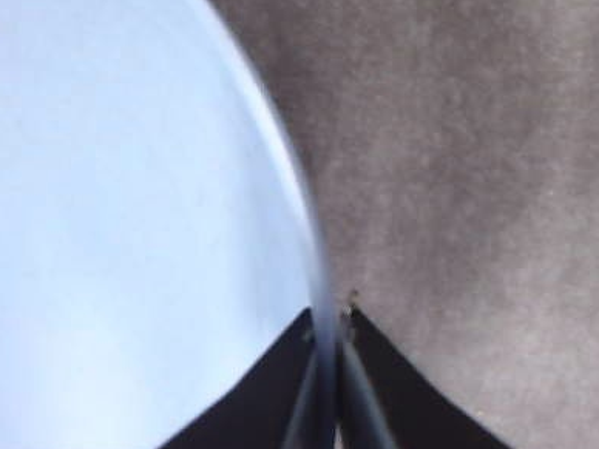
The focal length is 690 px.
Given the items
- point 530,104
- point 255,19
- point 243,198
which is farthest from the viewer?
point 255,19

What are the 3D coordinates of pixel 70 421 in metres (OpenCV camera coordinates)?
(-0.061, 0.052, 0.192)

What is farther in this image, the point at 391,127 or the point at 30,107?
the point at 391,127

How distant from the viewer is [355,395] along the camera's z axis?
0.105 m

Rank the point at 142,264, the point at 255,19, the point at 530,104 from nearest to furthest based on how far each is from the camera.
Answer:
1. the point at 142,264
2. the point at 530,104
3. the point at 255,19

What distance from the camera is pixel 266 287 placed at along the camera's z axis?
0.153 metres

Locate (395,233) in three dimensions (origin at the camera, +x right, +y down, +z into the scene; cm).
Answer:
(3.0, 0.3, 21.6)

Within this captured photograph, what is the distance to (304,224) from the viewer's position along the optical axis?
119 millimetres

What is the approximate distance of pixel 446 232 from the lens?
0.210m

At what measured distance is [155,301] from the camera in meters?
0.173

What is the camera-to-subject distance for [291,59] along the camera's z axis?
0.750 ft

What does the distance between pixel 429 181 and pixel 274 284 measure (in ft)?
0.262

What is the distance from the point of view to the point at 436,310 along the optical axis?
0.696 feet

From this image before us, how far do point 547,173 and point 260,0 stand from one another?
110mm

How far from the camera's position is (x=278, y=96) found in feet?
0.757

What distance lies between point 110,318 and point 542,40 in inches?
5.63

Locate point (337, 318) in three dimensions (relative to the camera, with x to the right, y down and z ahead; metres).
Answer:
(0.006, 0.016, 0.119)

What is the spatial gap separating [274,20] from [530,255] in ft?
0.369

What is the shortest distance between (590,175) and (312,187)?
0.085m

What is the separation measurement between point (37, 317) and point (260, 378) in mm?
109

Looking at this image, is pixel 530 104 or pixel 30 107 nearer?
pixel 30 107

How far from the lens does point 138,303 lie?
0.575ft

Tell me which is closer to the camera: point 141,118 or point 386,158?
point 141,118
